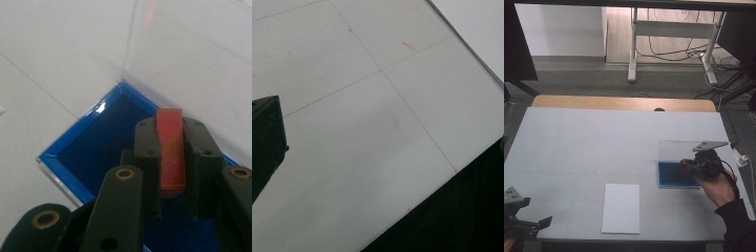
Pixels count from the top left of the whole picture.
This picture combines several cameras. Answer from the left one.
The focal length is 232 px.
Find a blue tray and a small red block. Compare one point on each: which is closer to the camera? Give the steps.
Blue tray: at (82, 151), depth: about 15.6 cm
Small red block: at (171, 148), depth: about 9.4 cm
Compare the depths: 9.4 < 15.6
Closer to the camera: small red block
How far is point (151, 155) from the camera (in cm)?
7.7
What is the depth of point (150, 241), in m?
0.130
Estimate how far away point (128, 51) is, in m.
0.215
